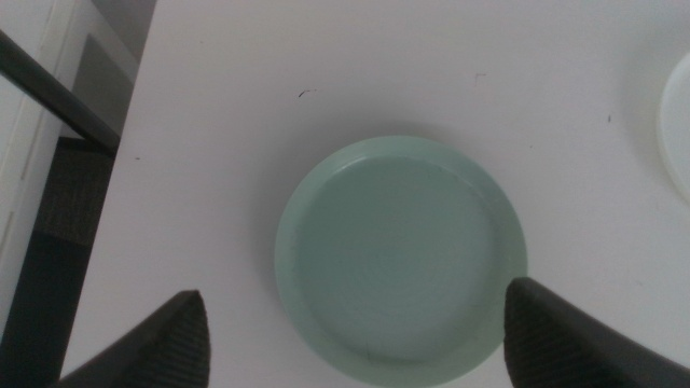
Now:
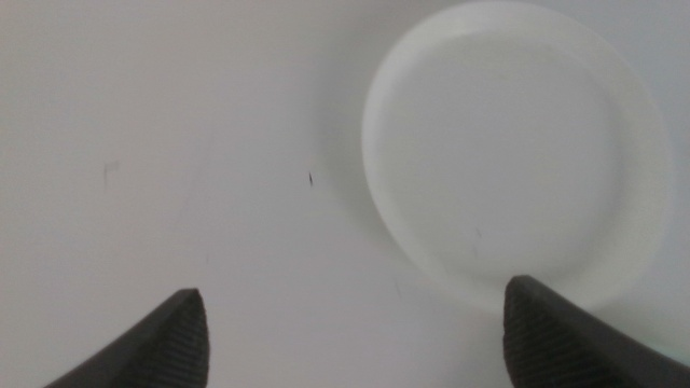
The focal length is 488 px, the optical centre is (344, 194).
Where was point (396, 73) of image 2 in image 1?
[686, 77]
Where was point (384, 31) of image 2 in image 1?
[682, 47]
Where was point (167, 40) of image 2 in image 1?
[531, 18]
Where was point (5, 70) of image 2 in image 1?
[428, 14]
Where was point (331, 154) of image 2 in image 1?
[630, 118]
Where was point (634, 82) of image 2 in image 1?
out of view
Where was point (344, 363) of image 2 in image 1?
[616, 253]
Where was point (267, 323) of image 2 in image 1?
[568, 212]
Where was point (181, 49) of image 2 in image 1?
[539, 26]
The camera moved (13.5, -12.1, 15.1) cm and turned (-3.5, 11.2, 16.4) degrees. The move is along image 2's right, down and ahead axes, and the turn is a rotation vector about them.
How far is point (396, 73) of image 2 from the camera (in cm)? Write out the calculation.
In image 1: (686, 77)
Lens distortion: small
Corrected for the turn = (686, 77) rotated by (3.5, -11.2, -16.4) degrees = (521, -14)
Disparity in x = 521 - 396 = 125 px
Pixels from centre = 521 - 344 = 177 px
Depth = (focal length * move right - pixels from centre * move ahead) / disparity = (488 * 13.5 - 177 * 15.1) / 125 = (6588 - 2672.7) / 125 = 3915.3 / 125 = 31.3 cm
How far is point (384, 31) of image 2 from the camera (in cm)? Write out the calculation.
In image 1: (682, 47)
Lens distortion: small
Corrected for the turn = (682, 47) rotated by (3.5, -11.2, -16.4) degrees = (511, -41)
Disparity in x = 511 - 384 = 127 px
Pixels from centre = 511 - 344 = 167 px
Depth = (focal length * move right - pixels from centre * move ahead) / disparity = (488 * 13.5 - 167 * 15.1) / 127 = (6588 - 2521.7) / 127 = 4066.3 / 127 = 32.0 cm
